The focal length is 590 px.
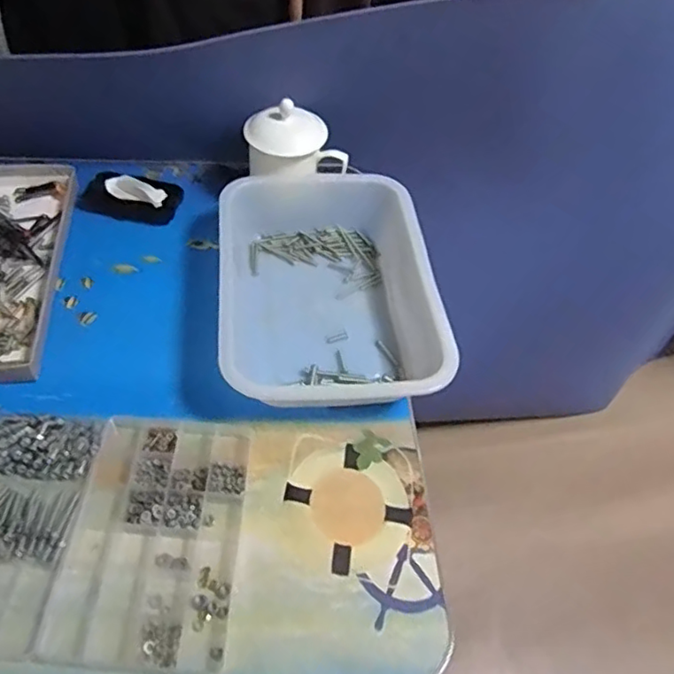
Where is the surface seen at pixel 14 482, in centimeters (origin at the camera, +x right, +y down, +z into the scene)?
(-27.1, 12.1, 48.4)

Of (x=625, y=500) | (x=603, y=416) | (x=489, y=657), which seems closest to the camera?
(x=489, y=657)

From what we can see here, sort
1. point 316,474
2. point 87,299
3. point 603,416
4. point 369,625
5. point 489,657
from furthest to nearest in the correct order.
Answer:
point 603,416, point 489,657, point 87,299, point 316,474, point 369,625

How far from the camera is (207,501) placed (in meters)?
0.49

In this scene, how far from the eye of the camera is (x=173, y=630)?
0.44 metres

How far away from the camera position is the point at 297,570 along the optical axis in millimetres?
475

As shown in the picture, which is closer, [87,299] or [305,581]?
[305,581]

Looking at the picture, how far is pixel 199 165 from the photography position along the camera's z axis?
29.51 inches

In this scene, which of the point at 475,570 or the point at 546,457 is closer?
the point at 475,570

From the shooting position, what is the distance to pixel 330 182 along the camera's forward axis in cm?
67.8

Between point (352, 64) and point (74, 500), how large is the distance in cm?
51.4

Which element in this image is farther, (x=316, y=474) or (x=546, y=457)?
(x=546, y=457)

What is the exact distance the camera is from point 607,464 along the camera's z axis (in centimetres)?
117.1

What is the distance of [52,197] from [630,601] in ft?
3.36

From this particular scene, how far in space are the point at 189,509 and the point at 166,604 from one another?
2.73 inches

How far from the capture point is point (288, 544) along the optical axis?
486 millimetres

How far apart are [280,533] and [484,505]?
63.9cm

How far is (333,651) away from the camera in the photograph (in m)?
0.45

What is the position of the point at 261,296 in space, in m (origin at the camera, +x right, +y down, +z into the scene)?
(-0.080, -0.044, 0.613)

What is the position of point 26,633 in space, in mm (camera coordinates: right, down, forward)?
(-226, 214, 426)

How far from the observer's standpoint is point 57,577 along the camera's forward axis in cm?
44.0

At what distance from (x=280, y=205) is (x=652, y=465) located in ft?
2.98

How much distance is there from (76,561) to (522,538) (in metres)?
0.78
